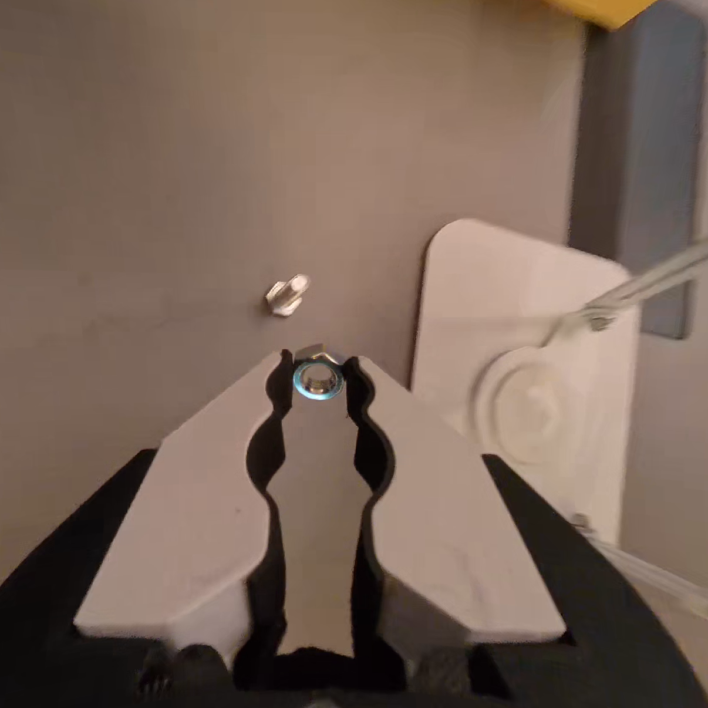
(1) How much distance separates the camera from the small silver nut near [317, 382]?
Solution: Around 151 mm.
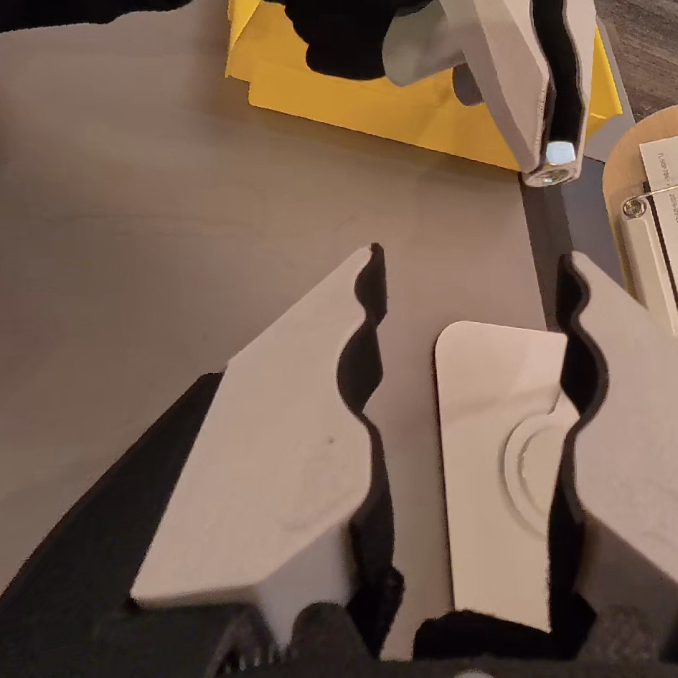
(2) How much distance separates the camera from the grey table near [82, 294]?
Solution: Around 367 mm.
